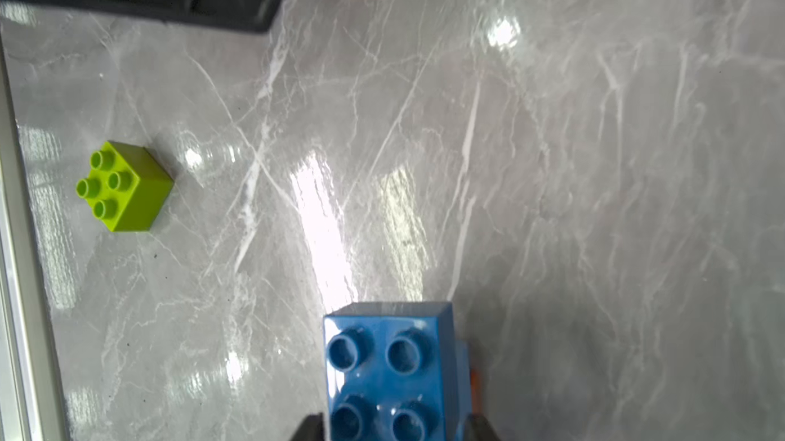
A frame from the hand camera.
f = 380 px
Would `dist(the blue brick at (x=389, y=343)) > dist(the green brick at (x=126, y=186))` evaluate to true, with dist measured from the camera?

no

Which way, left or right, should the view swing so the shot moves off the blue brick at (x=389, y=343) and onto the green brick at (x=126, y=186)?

left

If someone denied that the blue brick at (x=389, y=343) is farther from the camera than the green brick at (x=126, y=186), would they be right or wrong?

right

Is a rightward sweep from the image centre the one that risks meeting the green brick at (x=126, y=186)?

no

